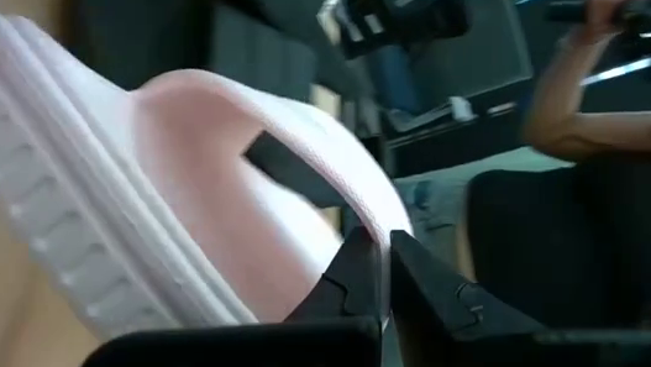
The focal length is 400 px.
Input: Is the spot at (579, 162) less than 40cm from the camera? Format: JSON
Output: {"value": false}
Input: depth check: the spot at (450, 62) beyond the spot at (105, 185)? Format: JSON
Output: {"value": true}
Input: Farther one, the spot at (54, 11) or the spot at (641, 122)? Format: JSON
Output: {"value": "spot at (641, 122)"}
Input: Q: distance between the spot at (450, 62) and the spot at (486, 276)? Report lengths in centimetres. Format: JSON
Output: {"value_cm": 148.4}
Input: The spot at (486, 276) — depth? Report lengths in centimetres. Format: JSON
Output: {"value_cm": 56.8}
